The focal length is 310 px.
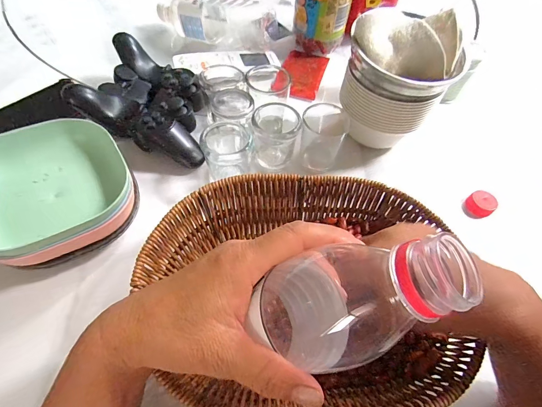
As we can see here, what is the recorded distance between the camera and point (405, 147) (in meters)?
0.826

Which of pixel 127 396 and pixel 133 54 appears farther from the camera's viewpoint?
pixel 133 54

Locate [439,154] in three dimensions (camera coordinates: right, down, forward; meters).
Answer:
(0.391, -0.111, 0.728)

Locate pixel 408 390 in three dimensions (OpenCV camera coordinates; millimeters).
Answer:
(101, 138, 221)

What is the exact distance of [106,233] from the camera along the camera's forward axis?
30.5cm

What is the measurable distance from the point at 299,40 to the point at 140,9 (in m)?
0.327

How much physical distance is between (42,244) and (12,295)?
6.4 centimetres

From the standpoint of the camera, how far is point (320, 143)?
15.69 inches

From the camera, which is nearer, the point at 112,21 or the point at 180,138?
the point at 180,138

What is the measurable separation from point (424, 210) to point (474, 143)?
1.512 ft

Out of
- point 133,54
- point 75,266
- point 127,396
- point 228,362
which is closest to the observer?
point 228,362

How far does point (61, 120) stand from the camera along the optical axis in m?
0.352

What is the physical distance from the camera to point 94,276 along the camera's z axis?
30.8 centimetres

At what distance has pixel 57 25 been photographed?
1.886ft

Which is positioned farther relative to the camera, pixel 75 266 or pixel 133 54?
pixel 133 54

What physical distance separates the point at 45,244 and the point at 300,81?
41.5 cm

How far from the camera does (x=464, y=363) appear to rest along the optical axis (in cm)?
21.8

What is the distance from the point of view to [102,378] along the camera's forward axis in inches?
6.36

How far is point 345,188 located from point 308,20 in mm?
343

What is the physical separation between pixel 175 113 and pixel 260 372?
0.315 meters

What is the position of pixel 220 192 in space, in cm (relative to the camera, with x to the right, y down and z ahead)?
(-4.7, -0.9, 29.7)

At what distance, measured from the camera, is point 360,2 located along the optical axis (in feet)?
1.763

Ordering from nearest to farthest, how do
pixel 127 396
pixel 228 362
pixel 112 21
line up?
pixel 228 362 → pixel 127 396 → pixel 112 21
